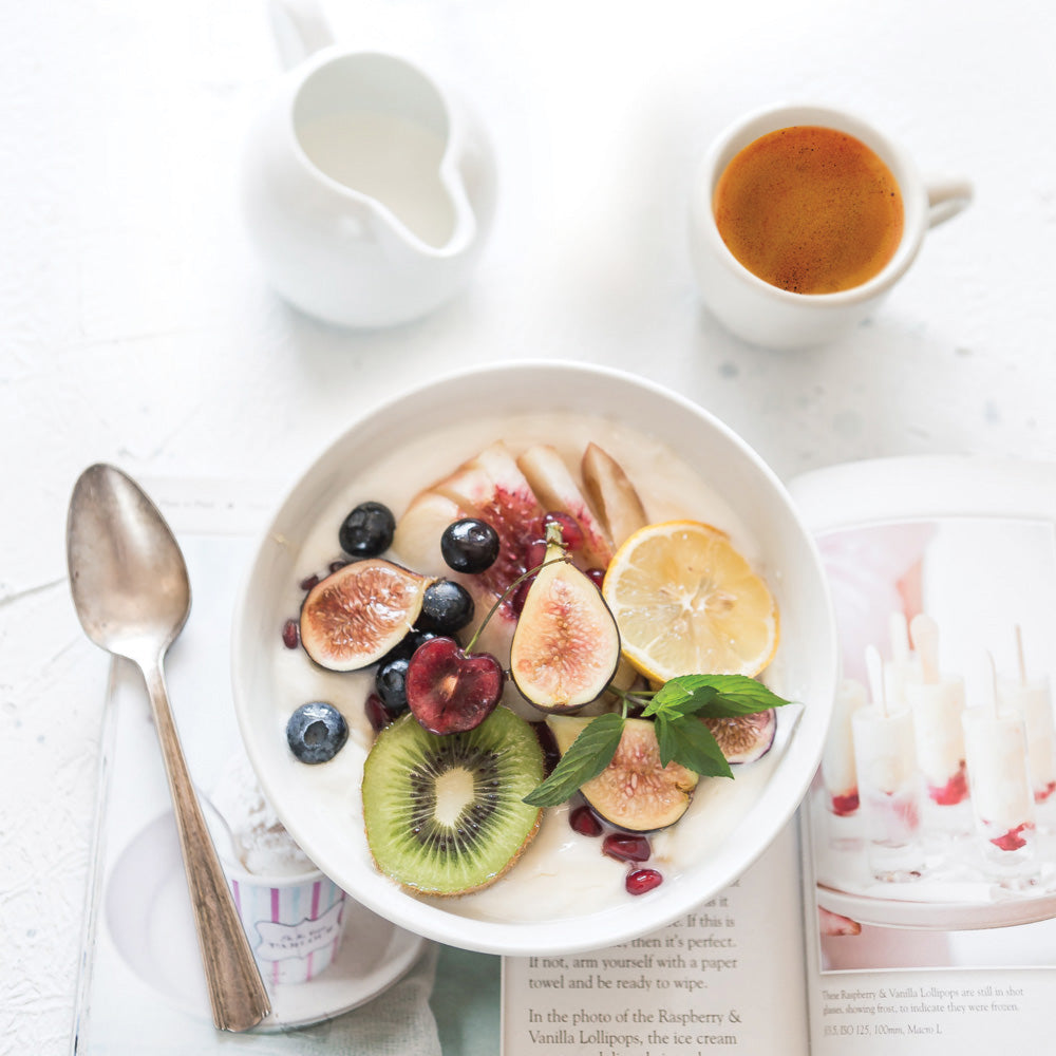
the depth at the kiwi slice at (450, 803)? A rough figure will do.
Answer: About 42 centimetres.
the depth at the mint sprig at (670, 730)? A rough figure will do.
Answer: About 40 centimetres.
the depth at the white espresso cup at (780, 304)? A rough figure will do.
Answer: About 45 centimetres.
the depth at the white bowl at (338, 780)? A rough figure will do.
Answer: About 42 centimetres.
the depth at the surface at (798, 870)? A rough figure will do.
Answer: About 45 centimetres.
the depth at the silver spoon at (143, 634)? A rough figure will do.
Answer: About 46 centimetres.
